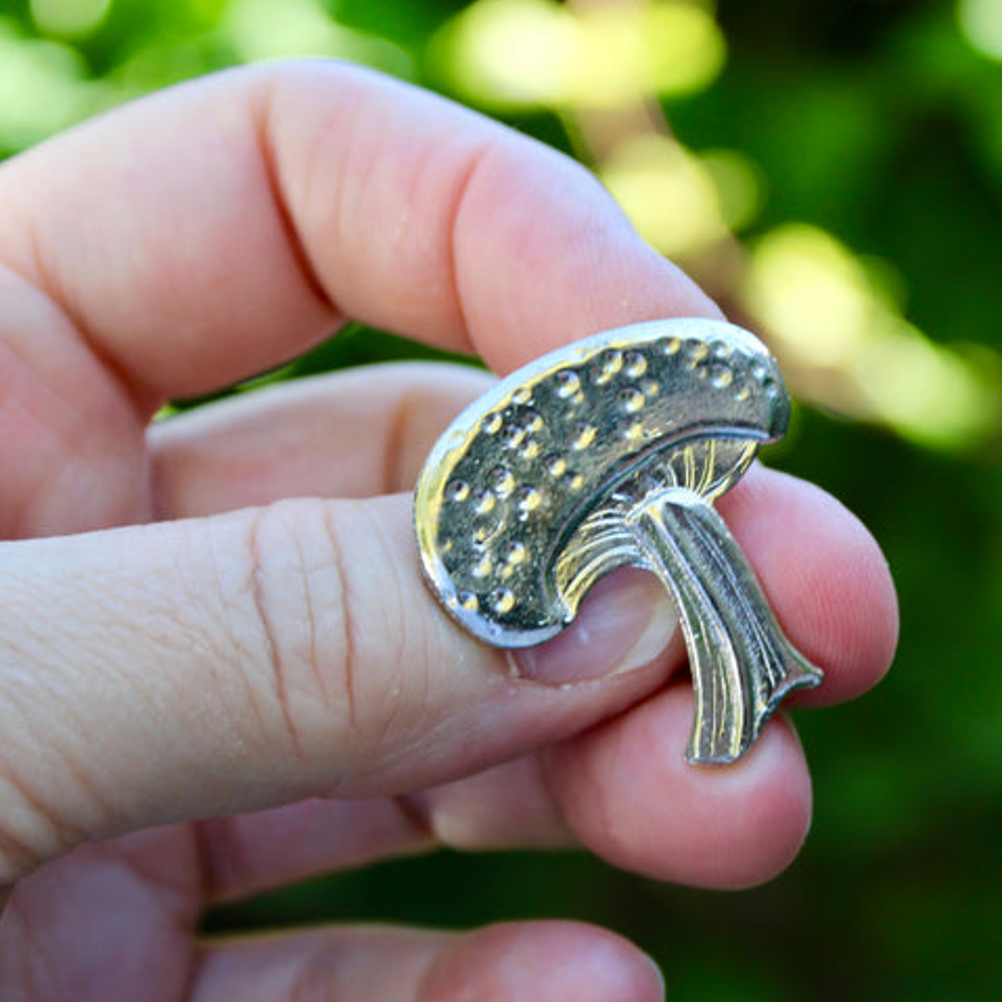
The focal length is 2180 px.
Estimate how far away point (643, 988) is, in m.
0.175
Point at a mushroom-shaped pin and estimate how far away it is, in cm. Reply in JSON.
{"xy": [620, 505], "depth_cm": 15.7}
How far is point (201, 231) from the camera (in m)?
0.194
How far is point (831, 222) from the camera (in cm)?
23.3
